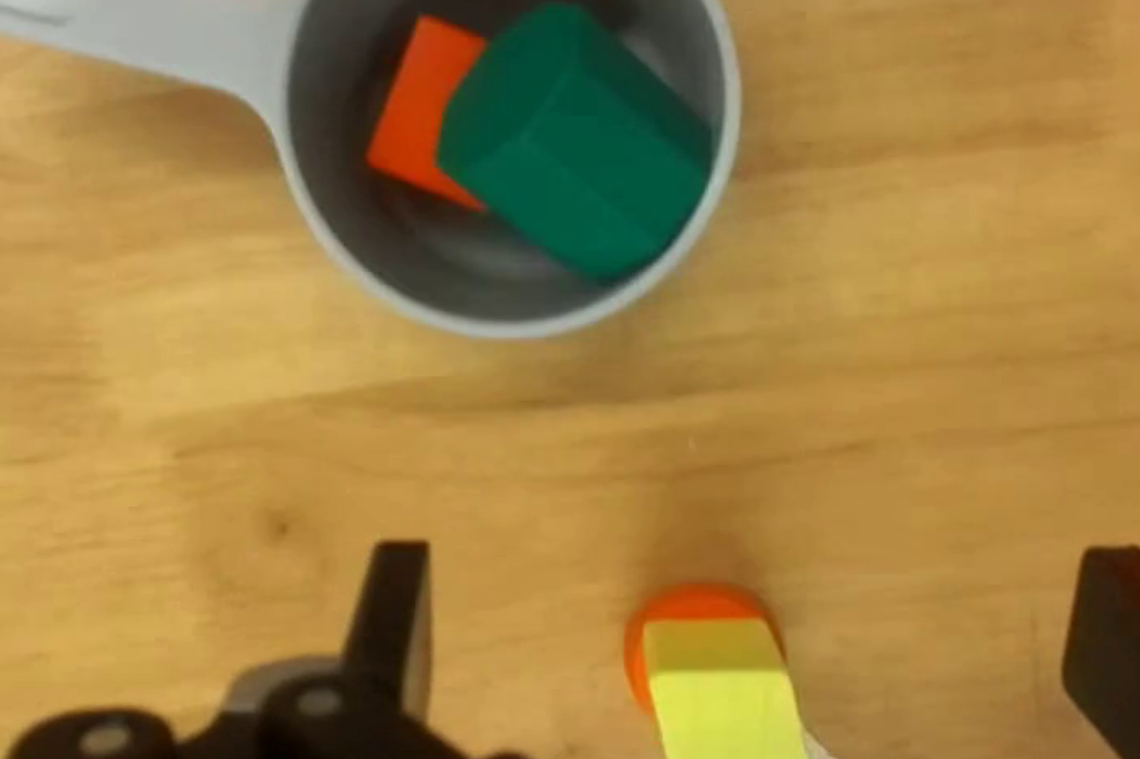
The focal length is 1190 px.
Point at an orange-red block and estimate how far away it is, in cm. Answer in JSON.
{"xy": [425, 106], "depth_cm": 24.2}
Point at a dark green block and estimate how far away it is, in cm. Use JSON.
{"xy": [577, 139], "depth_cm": 20.8}
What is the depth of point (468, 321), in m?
0.229
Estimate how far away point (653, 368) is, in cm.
28.8
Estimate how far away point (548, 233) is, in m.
0.222
